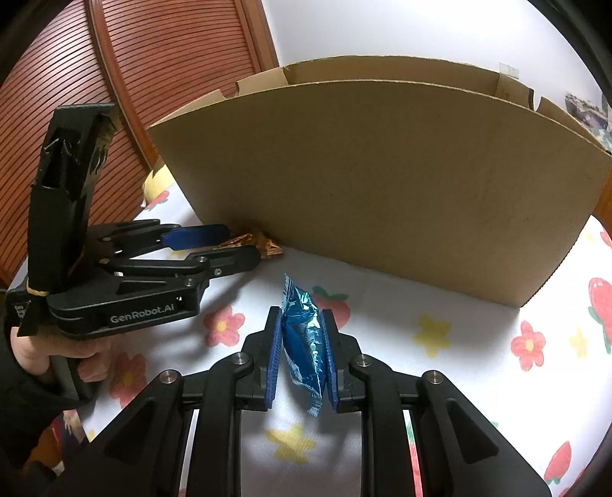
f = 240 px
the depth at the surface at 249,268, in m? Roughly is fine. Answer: 0.17m
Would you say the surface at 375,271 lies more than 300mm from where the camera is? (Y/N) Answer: N
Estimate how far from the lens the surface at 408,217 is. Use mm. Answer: 111mm
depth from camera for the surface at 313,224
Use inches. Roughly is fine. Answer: 6in
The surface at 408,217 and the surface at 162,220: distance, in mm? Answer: 297mm
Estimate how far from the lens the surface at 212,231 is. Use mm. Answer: 191mm
